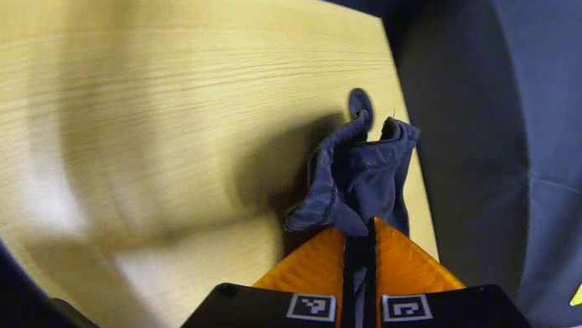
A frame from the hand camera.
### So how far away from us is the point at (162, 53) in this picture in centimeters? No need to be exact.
Around 15 centimeters.

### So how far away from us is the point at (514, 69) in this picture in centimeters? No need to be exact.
Around 24 centimeters.

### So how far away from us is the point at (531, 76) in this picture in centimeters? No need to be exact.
Around 23 centimeters.

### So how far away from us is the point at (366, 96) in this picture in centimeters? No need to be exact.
Around 32 centimeters.

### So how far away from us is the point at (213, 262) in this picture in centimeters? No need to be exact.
Around 17 centimeters.

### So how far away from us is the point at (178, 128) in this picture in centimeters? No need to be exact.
Around 16 centimeters.

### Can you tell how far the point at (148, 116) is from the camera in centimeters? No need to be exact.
Around 15 centimeters.

